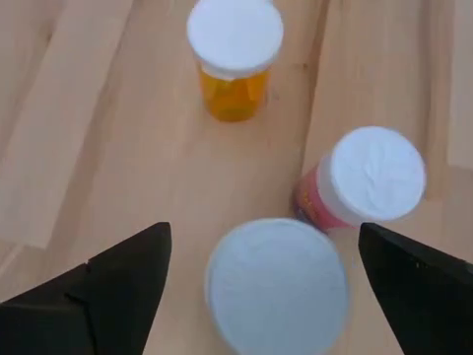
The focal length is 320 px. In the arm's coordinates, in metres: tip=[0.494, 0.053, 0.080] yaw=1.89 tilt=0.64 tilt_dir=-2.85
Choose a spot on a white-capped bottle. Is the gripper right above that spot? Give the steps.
White-capped bottle: pixel (276, 284)
Spot straight below the gripper: (270, 234)
Error right in the picture ≈ 0.000 m
Error up in the picture ≈ -0.017 m
Picture right, in the arm's axes = (cos(yaw), sin(yaw)) = (cos(1.89), sin(1.89)) = (-0.314, 0.949)
Picture up, in the arm's axes = (-sin(yaw), cos(yaw)) = (-0.949, -0.314)
Move = error right × picture right + error up × picture up = 0.000 × (-0.314, 0.949) + (-0.017) × (-0.949, -0.314) = (0.016, 0.005) m
Goal = tip + move = (0.494, 0.053) + (0.016, 0.005) = (0.510, 0.058) m
Length of the move = √(0.016² + 0.005²) = 0.017 m
Lined up (within 0.02 m)? 0.017 < 0.02, so yes
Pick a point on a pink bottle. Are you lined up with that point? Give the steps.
Pink bottle: pixel (359, 185)
Spot straight below the gripper: (270, 234)
Error right in the picture ≈ 0.036 m
Error up in the picture ≈ 0.019 m
Picture right, in the arm's axes = (cos(yaw), sin(yaw)) = (cos(1.89), sin(1.89)) = (-0.314, 0.949)
Picture up, in the arm's axes = (-sin(yaw), cos(yaw)) = (-0.949, -0.314)
Move = error right × picture right + error up × picture up = 0.036 × (-0.314, 0.949) + 0.019 × (-0.949, -0.314) = (-0.029, 0.028) m
Goal = tip + move = (0.494, 0.053) + (-0.029, 0.028) = (0.465, 0.081) m
Length of the move = √((-0.029)² + 0.028²) = 0.040 m
Lined up (within 0.02 m)? 0.040 ≥ 0.02, so no
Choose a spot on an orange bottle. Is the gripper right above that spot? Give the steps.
Orange bottle: pixel (234, 59)
Spot straight below the gripper: (270, 234)
Error right in the picture ≈ -0.013 m
Error up in the picture ≈ 0.080 m
Picture right, in the arm's axes = (cos(yaw), sin(yaw)) = (cos(1.89), sin(1.89)) = (-0.314, 0.949)
Picture up, in the arm's axes = (-sin(yaw), cos(yaw)) = (-0.949, -0.314)
Move = error right × picture right + error up × picture up = -0.013 × (-0.314, 0.949) + 0.080 × (-0.949, -0.314) = (-0.072, -0.037) m
Goal = tip + move = (0.494, 0.053) + (-0.072, -0.037) = (0.422, 0.016) m
Length of the move = √((-0.072)² + (-0.037)²) = 0.081 m
Lined up (within 0.02 m)? 0.081 ≥ 0.02, so no
